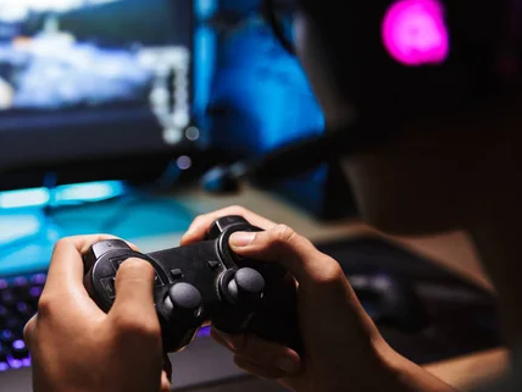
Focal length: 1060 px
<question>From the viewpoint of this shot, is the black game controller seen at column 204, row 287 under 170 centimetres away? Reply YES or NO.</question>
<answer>YES</answer>
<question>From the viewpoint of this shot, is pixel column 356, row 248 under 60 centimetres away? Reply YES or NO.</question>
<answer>NO</answer>
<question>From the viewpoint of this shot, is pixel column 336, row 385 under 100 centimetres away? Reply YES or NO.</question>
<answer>YES</answer>
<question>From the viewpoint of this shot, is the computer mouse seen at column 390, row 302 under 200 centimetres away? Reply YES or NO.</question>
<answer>YES</answer>
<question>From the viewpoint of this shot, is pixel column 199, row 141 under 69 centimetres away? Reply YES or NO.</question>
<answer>NO</answer>
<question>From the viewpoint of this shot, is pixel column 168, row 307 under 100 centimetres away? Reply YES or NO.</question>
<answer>YES</answer>
